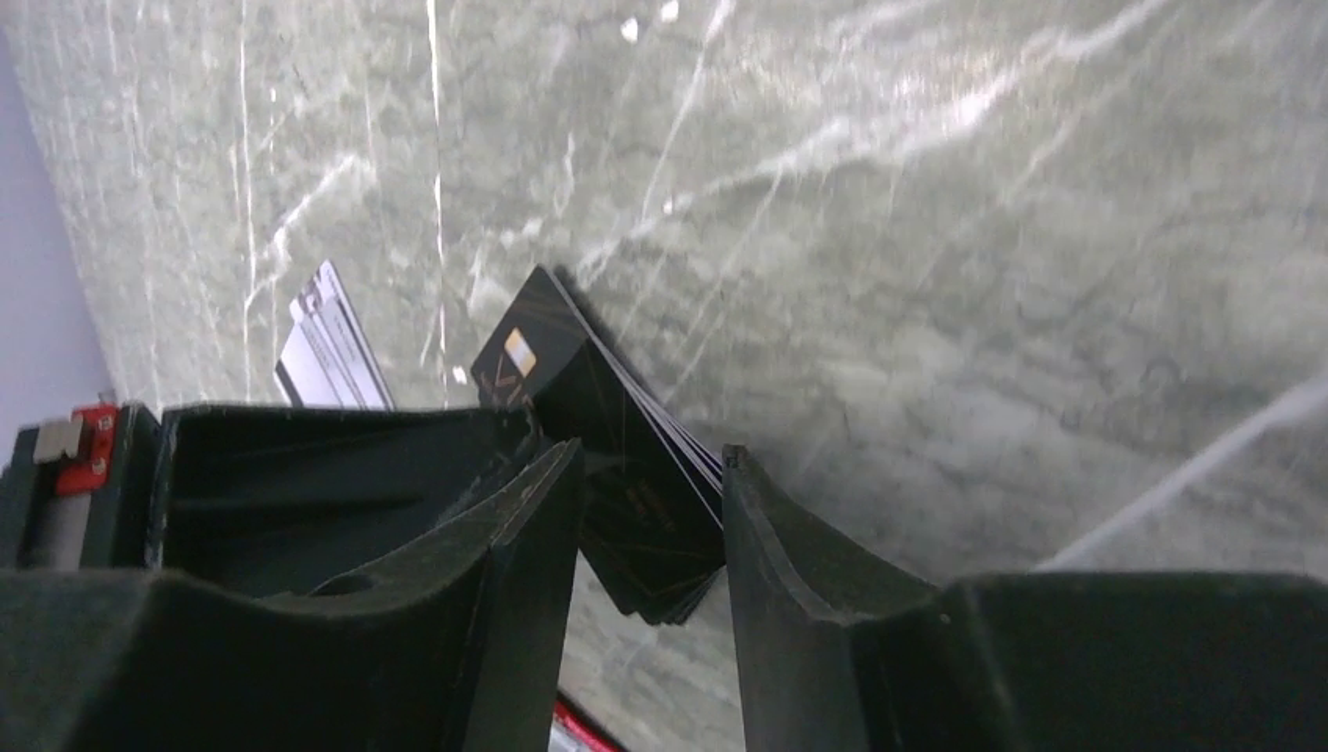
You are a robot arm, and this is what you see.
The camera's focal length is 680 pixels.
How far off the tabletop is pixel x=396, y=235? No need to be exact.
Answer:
~0 centimeters
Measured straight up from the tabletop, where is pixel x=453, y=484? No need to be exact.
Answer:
~4 centimeters
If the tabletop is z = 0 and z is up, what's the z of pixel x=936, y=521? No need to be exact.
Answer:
~0 centimeters
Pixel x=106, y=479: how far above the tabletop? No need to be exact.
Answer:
~9 centimeters
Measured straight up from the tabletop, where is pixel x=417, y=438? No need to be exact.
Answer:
~4 centimeters
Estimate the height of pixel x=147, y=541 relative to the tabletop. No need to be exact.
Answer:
~9 centimeters
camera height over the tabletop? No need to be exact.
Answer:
~11 centimeters
